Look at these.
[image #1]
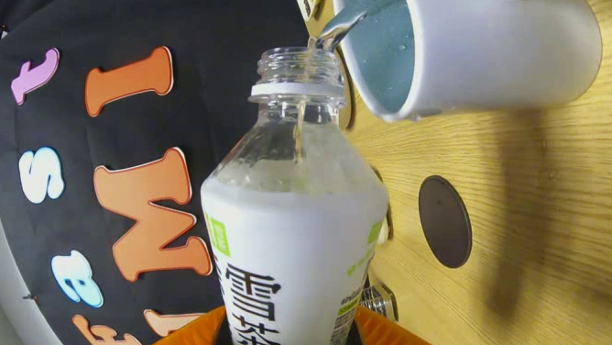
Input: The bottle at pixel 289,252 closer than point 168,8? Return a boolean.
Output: True
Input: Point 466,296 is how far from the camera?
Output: 245 mm
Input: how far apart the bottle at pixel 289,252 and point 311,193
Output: 19 mm
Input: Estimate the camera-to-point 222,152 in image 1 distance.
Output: 690 mm
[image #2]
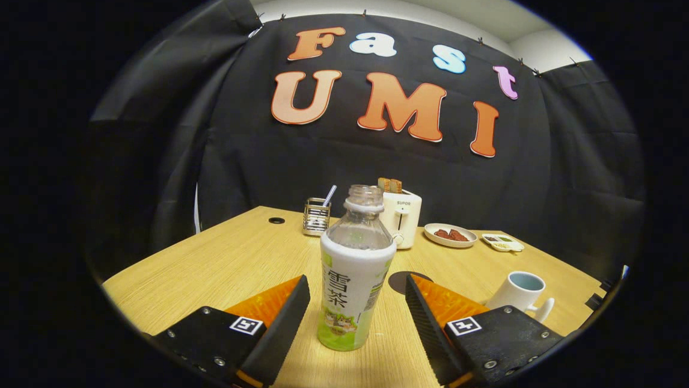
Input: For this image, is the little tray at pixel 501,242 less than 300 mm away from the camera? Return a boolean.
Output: False
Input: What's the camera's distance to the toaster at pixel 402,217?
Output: 445 mm
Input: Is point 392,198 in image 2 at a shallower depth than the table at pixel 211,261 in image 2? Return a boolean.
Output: False
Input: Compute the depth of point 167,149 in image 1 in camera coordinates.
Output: 684 mm
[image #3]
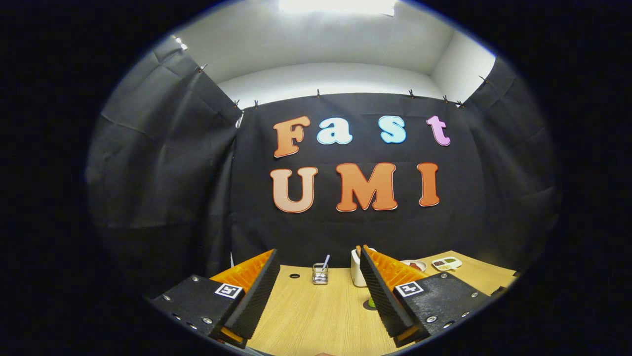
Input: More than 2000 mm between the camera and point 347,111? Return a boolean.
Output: False
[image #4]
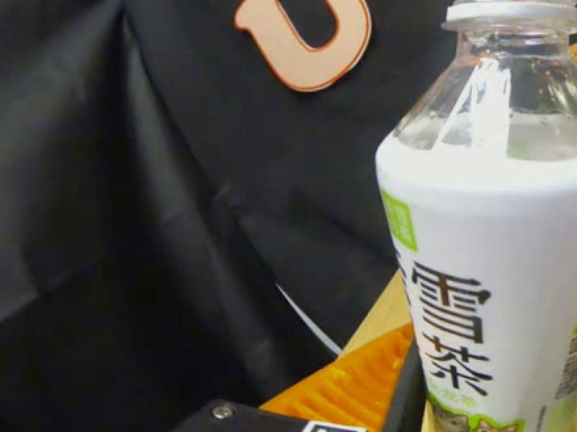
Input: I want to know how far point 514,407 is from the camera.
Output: 94 mm
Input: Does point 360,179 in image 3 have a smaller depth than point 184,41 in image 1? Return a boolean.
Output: False
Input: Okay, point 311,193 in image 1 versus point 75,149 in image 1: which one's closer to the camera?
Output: Point 311,193 in image 1
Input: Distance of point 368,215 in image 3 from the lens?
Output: 847 mm
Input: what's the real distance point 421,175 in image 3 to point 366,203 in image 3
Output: 413 mm
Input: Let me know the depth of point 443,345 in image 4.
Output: 97 mm
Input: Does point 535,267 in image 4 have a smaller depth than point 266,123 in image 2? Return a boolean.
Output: True
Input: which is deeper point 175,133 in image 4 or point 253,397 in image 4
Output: Point 175,133 in image 4
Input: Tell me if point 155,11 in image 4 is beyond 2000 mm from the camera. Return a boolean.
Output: False
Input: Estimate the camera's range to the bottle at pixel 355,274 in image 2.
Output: 120 mm
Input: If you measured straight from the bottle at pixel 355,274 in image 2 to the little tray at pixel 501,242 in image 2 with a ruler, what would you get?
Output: 671 mm
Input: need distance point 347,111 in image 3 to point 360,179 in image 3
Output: 576 mm
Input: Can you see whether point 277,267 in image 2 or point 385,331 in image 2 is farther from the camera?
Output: Point 277,267 in image 2
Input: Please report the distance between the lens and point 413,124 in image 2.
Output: 691 mm
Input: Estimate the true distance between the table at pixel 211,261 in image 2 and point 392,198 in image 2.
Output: 417 mm
